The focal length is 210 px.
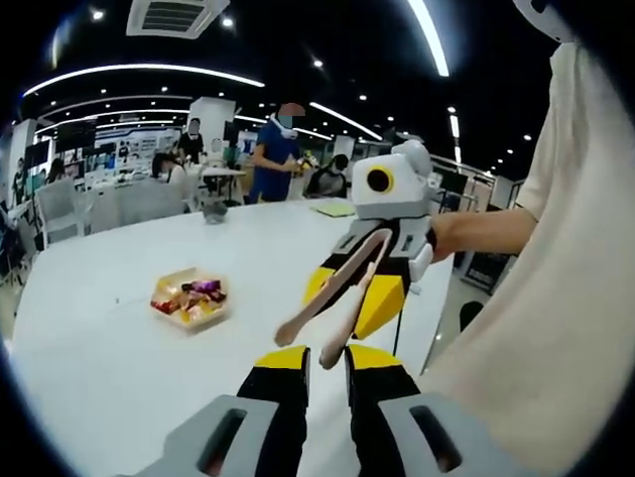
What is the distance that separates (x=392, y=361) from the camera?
3.21 inches

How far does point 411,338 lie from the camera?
0.445 meters

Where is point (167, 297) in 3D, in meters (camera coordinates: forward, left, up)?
(0.401, 0.354, -0.136)

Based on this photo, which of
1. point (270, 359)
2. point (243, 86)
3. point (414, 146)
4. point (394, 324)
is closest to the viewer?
point (270, 359)

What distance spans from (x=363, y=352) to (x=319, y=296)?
6.5 cm

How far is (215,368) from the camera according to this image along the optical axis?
294mm

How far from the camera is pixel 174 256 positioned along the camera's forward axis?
1.958ft

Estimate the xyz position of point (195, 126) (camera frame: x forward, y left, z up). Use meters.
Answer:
(3.005, 2.203, 2.025)

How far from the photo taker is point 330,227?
113.7 cm

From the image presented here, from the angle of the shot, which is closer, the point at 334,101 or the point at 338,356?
the point at 338,356

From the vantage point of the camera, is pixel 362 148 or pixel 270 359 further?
pixel 362 148

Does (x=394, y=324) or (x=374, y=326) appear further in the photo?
(x=394, y=324)

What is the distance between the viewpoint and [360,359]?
0.084 m

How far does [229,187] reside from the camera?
3658 millimetres

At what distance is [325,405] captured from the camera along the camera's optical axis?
270 millimetres

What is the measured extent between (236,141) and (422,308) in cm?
418.3

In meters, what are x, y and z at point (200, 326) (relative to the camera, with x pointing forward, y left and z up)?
(0.375, 0.249, -0.182)

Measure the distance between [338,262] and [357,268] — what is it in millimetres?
17

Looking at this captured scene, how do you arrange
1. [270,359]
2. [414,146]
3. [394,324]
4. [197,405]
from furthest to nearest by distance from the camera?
[394,324] > [197,405] > [414,146] > [270,359]

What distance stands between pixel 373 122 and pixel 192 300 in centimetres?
605.9

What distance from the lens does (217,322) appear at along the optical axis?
401 mm

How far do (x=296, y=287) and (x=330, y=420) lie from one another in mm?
374

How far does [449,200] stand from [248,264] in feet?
14.769
